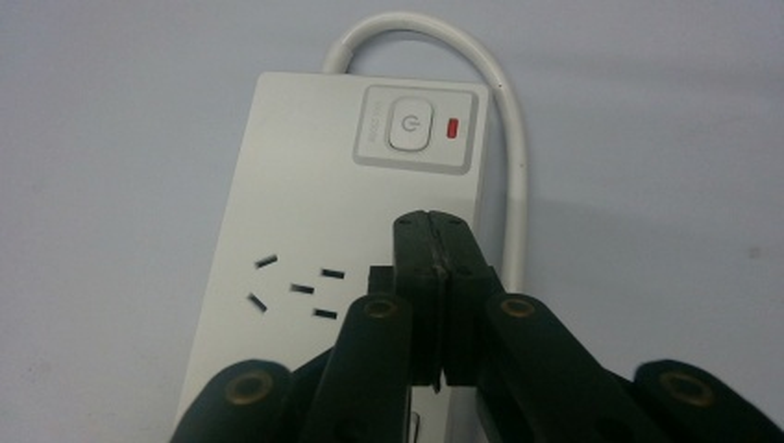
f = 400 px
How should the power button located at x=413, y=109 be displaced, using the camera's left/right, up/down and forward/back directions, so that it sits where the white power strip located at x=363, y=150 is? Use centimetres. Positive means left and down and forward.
+1.6, +1.3, +0.1
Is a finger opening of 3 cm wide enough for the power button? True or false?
True
